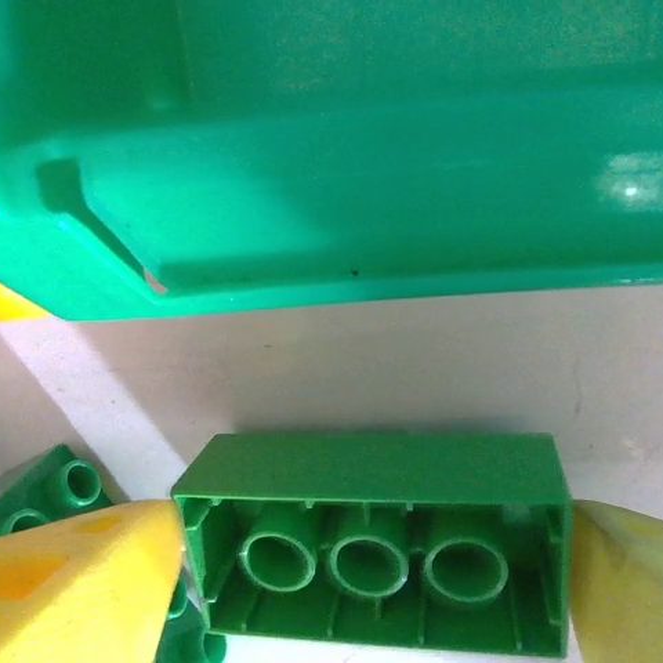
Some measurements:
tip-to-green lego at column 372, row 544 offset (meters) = 0.001 to the right; 0.007 down; 0.002 forward
